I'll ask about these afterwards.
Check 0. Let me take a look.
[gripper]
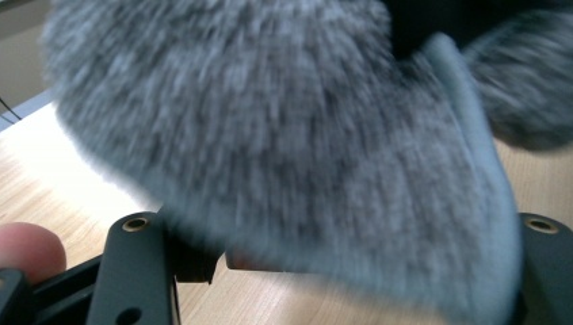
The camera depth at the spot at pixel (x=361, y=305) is 16.4 cm.
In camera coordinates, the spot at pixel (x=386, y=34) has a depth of 6.4 cm.
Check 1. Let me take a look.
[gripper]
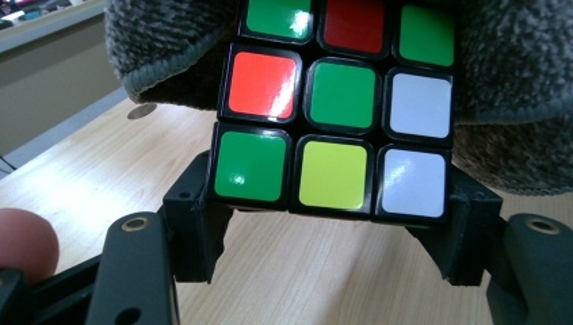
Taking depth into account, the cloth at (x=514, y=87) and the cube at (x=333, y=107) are 5.7 cm apart.
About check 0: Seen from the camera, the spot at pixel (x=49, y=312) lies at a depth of 7.4 cm.
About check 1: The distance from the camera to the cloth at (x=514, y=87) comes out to 8.7 cm.
